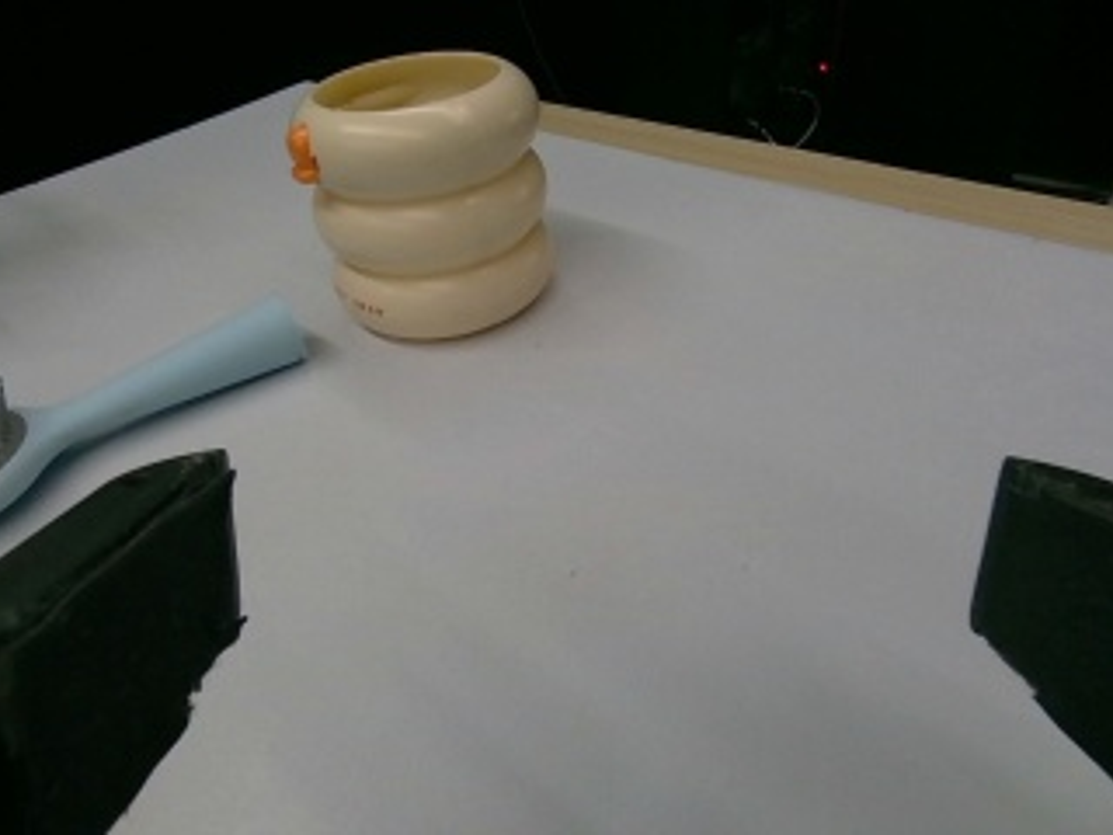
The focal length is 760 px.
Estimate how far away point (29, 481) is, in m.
0.282
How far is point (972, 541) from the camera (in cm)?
22.1
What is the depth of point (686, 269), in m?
0.359
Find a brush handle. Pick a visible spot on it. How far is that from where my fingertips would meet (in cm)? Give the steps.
Where the fingertips would meet: pixel (587, 461), depth ≈ 11.2 cm
Brush handle: pixel (248, 346), depth ≈ 31.6 cm
Ahead = object depth − fingertip depth = 31.6 − 11.2 = 20.4 cm
Right of the fingertips ≈ -12.5 cm
Down from the fingertips ≈ -3.6 cm
Straight-line distance = √(ahead² + right² + down²) = √(20.4² + (-12.5)² + (-3.6)²) = 24.2 cm
